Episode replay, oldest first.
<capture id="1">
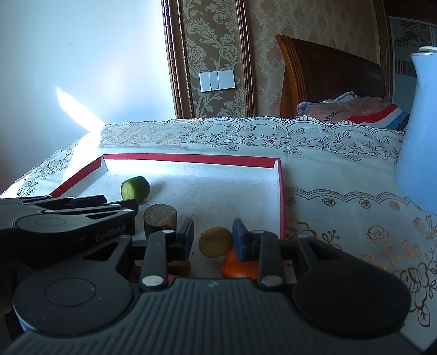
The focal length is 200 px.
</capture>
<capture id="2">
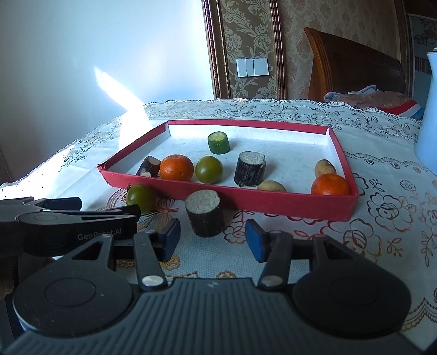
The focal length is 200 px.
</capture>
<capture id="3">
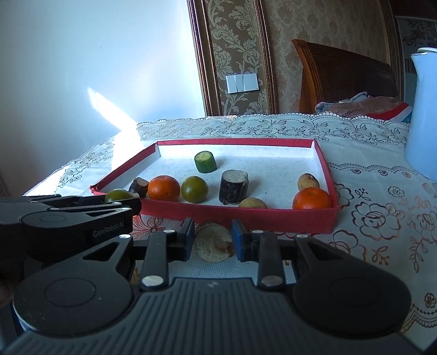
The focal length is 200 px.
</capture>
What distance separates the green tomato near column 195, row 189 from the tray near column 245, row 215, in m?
0.082 m

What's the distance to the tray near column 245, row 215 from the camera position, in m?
0.193 m

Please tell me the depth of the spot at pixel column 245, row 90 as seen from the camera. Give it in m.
0.947 m

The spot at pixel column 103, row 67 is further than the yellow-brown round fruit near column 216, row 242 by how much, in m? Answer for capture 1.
0.559 m

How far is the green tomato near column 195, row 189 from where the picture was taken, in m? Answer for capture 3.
0.250 m

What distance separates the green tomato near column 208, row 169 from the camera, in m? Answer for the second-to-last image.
0.240 m

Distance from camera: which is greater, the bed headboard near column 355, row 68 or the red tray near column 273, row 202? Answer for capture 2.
The bed headboard

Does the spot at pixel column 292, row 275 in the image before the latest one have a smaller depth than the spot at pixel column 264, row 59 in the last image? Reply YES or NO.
YES

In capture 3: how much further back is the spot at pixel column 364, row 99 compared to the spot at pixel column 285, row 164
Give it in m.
0.738 m

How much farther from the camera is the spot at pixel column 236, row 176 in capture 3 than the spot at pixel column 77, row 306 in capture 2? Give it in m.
0.208 m

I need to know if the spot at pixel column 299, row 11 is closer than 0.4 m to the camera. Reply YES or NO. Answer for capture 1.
NO

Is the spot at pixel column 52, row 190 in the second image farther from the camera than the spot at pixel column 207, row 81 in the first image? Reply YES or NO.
NO

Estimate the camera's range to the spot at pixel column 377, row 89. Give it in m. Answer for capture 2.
1.166 m

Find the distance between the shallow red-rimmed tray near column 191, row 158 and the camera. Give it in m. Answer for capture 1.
0.301 m

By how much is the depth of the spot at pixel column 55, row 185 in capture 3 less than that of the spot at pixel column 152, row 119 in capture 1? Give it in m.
0.479 m

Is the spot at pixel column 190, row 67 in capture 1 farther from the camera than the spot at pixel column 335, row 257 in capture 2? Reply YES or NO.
YES

